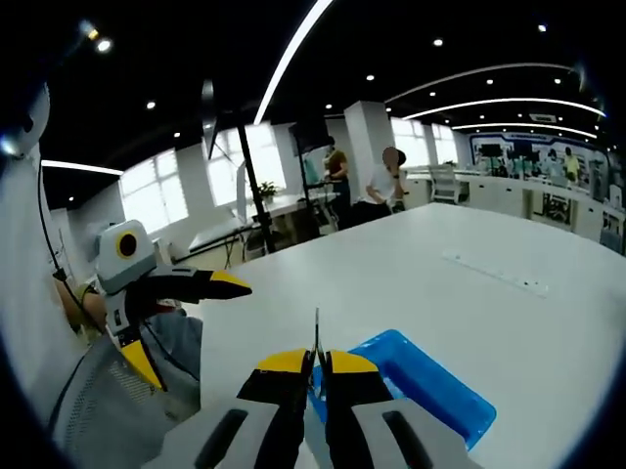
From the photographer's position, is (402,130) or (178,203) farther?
(402,130)

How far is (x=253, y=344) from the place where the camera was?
0.31 m

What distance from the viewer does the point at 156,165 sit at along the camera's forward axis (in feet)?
9.98

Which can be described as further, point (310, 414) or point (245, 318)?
point (245, 318)

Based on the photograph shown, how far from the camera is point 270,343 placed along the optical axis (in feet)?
1.01

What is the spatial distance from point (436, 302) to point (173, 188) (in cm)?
451.2

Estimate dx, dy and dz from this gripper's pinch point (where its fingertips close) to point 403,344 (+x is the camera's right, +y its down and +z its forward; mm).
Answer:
(93, 44, 72)

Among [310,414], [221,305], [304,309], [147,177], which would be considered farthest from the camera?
[147,177]

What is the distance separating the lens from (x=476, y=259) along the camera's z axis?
392 mm

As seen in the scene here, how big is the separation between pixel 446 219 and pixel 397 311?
595mm

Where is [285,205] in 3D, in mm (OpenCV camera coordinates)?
(-331, -470, 2180)

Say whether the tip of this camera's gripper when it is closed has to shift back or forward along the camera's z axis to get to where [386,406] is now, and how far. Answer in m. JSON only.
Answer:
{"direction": "back", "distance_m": 0.076}

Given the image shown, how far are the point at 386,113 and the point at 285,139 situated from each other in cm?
216.3

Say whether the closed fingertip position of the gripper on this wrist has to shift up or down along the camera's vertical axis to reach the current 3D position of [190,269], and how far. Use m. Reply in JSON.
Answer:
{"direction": "up", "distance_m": 0.039}

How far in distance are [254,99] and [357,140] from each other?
202.3 centimetres

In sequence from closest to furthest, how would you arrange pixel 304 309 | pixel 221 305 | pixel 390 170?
pixel 304 309, pixel 221 305, pixel 390 170

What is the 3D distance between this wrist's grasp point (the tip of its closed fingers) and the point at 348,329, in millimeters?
200

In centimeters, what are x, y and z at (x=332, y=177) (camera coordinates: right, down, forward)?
(19.7, -87.7, 240.9)

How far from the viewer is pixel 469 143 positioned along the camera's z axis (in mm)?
4741

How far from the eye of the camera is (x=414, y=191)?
2.76m

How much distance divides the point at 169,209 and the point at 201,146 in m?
1.44

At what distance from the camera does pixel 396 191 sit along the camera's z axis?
1.97 m

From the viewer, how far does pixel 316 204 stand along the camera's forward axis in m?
2.15

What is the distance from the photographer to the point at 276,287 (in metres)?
0.49

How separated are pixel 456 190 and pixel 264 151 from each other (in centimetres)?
356.6

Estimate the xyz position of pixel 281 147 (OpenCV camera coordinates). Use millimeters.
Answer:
(-731, -2157, 3942)

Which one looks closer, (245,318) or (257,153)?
(245,318)
